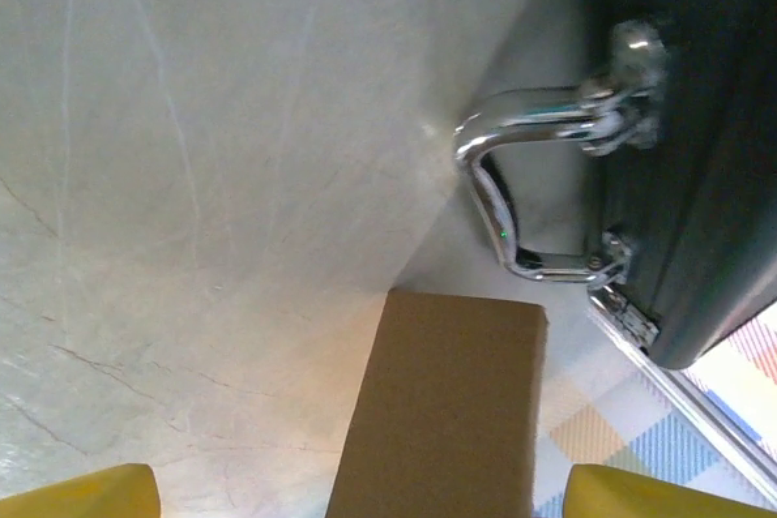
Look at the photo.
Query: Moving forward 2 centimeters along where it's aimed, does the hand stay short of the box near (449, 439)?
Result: yep
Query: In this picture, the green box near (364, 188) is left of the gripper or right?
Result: not in this picture
